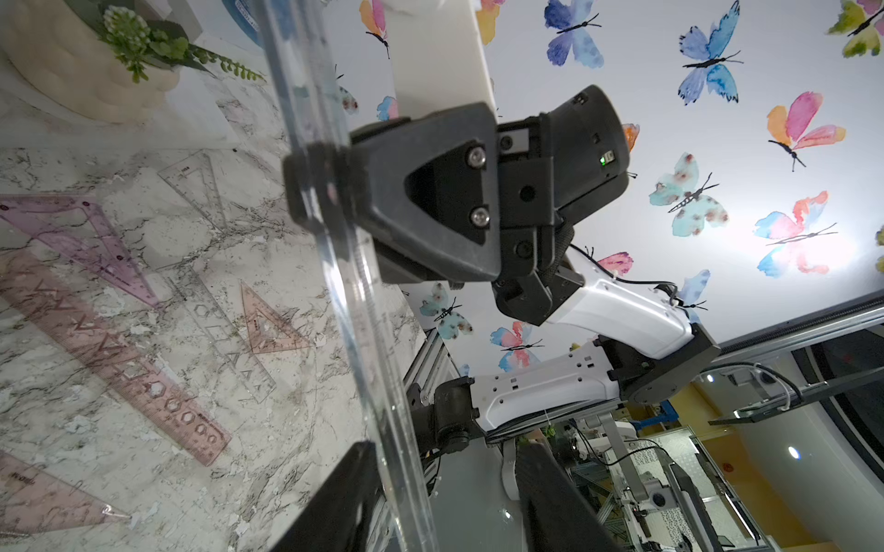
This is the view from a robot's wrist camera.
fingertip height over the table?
11.2 in
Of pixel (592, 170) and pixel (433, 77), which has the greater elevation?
pixel (592, 170)
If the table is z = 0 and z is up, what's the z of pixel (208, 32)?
6.2 in
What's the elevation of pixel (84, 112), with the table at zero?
0.9 in
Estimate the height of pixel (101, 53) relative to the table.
3.4 in
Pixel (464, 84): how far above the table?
13.0 in
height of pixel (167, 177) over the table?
0.0 in
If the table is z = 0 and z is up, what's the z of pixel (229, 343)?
0.0 in
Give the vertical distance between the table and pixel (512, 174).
13.1 in
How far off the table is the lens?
13.2 in
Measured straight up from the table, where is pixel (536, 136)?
13.7 in
